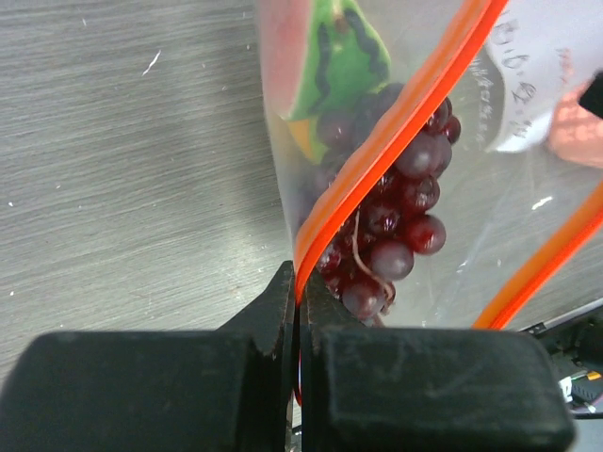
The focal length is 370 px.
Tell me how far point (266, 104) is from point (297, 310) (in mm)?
266

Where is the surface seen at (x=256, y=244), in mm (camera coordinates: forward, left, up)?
(349, 42, -16)

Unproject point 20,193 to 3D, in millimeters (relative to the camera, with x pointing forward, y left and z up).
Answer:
(291, 224, 27)

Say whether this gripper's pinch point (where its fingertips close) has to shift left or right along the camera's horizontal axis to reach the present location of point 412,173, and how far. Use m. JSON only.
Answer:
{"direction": "right", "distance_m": 0.053}

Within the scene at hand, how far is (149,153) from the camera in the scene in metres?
0.31

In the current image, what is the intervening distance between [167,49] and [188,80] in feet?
0.10

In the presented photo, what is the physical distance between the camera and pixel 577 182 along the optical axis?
0.45m

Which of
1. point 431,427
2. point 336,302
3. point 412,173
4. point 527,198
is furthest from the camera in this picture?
point 527,198

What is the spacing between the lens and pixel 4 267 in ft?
0.96

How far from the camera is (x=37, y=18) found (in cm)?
28.0

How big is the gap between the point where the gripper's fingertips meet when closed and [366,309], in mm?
52

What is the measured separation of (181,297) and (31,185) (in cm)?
15.1

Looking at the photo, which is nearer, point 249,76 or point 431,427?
point 431,427

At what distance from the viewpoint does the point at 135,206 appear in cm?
31.6

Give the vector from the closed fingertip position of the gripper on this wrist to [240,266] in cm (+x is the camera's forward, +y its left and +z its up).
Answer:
(19.8, 5.5, -1.9)

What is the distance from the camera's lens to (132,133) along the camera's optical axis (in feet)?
1.01

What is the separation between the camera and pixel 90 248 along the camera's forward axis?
0.31 m

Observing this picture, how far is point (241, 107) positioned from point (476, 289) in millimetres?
333

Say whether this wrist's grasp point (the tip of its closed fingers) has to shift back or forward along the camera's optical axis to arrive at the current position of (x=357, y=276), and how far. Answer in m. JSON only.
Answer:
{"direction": "forward", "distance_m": 0.034}

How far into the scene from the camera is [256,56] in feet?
1.08

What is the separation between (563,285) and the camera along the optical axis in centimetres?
46.8

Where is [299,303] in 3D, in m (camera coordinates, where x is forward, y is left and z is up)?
(0.107, 0.001, -0.022)

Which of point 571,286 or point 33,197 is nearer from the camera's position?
point 33,197

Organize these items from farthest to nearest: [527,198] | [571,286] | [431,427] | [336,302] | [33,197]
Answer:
[571,286] → [527,198] → [33,197] → [336,302] → [431,427]

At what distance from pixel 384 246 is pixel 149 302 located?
240 millimetres

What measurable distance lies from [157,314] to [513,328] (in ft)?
1.36
